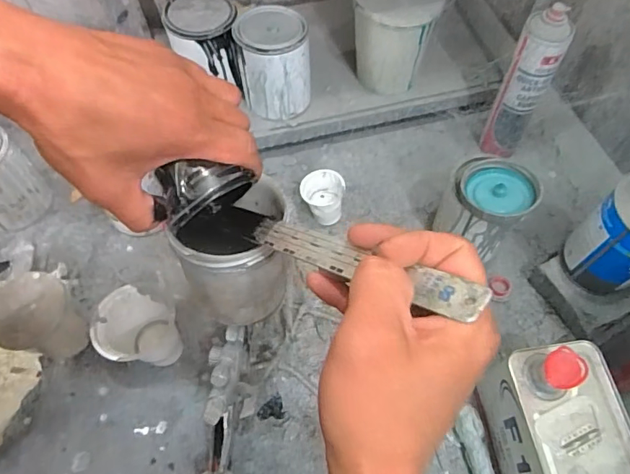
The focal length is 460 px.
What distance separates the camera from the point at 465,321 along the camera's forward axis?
19.9 centimetres

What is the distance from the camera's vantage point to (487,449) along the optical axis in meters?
0.545

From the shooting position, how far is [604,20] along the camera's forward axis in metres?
0.684

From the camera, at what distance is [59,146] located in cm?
26.2

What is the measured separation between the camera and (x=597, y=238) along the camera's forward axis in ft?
1.787

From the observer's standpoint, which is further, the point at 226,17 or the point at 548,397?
the point at 226,17

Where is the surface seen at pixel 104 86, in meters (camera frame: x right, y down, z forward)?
(-0.113, -0.081, 0.259)

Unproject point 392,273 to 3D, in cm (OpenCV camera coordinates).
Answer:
(3.5, 1.6, 20.1)

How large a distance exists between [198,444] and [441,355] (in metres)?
0.485

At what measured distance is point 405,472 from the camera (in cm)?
19.1

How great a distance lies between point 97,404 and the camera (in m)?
0.613

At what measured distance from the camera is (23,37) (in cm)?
24.8

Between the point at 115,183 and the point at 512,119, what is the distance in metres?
0.635

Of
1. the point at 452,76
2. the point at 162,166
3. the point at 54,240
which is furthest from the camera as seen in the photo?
the point at 452,76

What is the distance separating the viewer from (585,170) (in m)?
0.756

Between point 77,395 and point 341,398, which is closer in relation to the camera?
point 341,398

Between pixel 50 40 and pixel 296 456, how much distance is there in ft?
1.651

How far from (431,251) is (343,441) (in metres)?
0.096

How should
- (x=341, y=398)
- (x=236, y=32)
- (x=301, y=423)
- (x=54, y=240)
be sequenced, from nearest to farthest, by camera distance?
(x=341, y=398) → (x=301, y=423) → (x=236, y=32) → (x=54, y=240)

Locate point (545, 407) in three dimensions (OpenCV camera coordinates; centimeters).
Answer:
(23.9, 17.6, 46.2)

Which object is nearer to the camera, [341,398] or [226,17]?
[341,398]

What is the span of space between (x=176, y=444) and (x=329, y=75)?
0.619 metres

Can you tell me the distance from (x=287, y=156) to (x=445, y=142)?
0.940 feet
